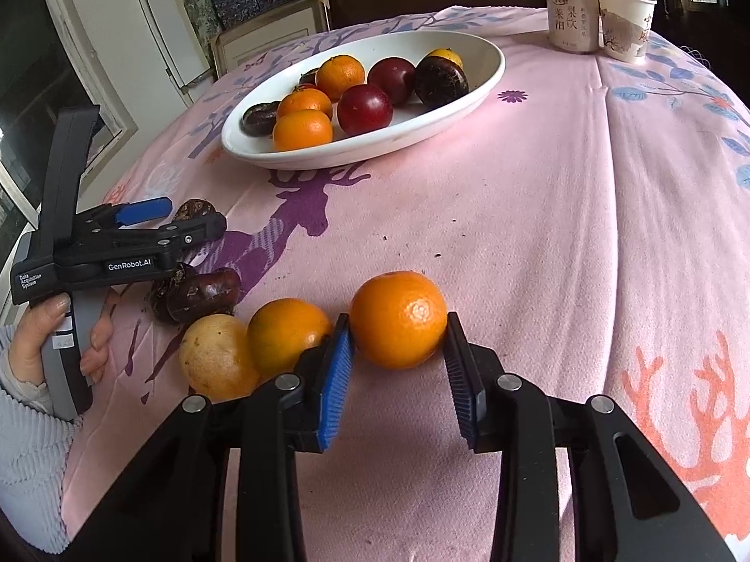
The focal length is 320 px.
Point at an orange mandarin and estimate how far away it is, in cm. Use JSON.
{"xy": [399, 318], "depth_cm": 10.2}
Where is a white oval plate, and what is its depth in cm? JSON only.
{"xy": [465, 98], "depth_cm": 17.5}
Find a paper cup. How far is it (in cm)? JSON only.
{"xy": [627, 26], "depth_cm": 21.1}
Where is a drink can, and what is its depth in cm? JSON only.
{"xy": [571, 15], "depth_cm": 24.7}
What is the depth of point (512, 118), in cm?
21.2
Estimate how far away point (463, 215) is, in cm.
16.5
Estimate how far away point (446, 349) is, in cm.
10.3
